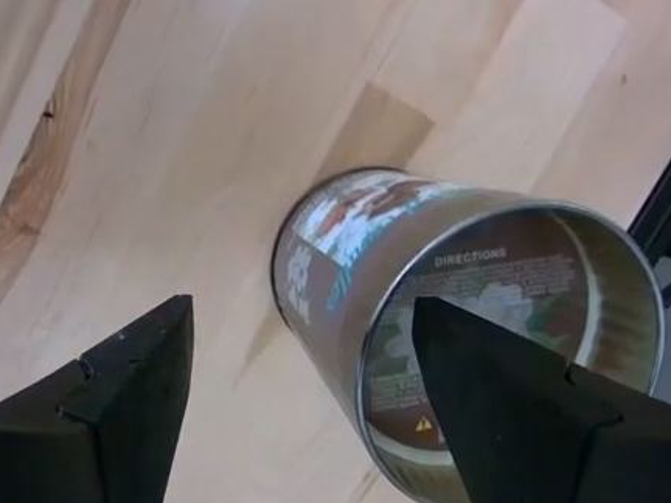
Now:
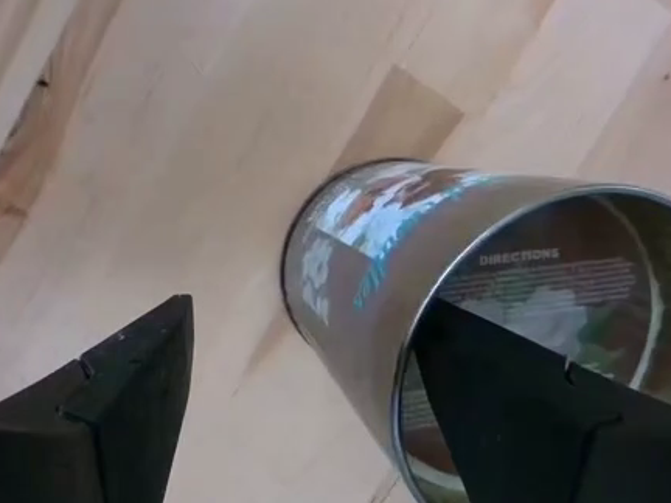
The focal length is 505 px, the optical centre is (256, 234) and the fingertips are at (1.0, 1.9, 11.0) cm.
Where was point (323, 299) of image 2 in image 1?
[304, 301]
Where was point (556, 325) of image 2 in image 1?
[507, 316]
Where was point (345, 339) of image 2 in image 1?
[322, 338]
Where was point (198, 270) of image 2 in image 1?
[198, 272]
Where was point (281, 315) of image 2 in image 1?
[274, 313]
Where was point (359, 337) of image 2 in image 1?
[331, 337]
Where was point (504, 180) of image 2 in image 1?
[454, 195]
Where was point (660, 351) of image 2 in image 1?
[598, 337]
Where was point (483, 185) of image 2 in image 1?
[435, 200]
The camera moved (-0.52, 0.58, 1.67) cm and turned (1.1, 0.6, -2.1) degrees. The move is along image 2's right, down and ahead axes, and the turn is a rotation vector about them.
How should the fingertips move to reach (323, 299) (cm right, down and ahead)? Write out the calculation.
Match in image 1: (304, 301)
Lens distortion: small
With the camera's turn undone = (304, 301) rotated by (-1.1, -0.6, 2.1) degrees = (296, 312)
Shift in x = 296 - 323 = -27 px
Pixels from centre = 296 - 256 = 40 px
Depth = (focal length × move right - pixels from centre × move ahead) / shift = (505 × (-0.52) - 40 × 1.67) / (-27) = (-262.6 - 66.8) / (-27) = -329.4 / (-27) = 12.2 cm
Right of the camera = (x - centre x) × depth / focal length = (323 - 256) × 12.2 / 505 = 1.6 cm
Down from the camera = (y - centre y) × depth / focal length = (299 - 234) × 12.2 / 505 = 1.6 cm
From the fingertips = (right, down, depth) - fingertips = (1.6, 1.6, 12.2) - (1.0, 1.9, 11.0) = (0.6, -0.3, 1.2) cm
Between the fingers? maybe
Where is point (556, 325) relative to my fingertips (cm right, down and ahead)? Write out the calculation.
Match in image 1: (507, 316)
Lens distortion: small
With the camera's turn undone = (507, 316) rotated by (-1.1, -0.6, 2.1) degrees = (498, 335)
Shift in x = 498 - 556 = -58 px
Pixels from centre = 498 - 256 = 242 px
Depth = (focal length × move right - pixels from centre × move ahead) / shift = (505 × (-0.52) - 242 × 1.67) / (-58) = (-262.6 - 404.14) / (-58) = -666.74 / (-58) = 11.5 cm
Right of the camera = (x - centre x) × depth / focal length = (556 - 256) × 11.5 / 505 = 6.8 cm
Down from the camera = (y - centre y) × depth / focal length = (325 - 234) × 11.5 / 505 = 2.1 cm
From the fingertips = (right, down, depth) - fingertips = (6.8, 2.1, 11.5) - (1.0, 1.9, 11.0) = (5.8, 0.2, 0.5) cm
Between the fingers? no
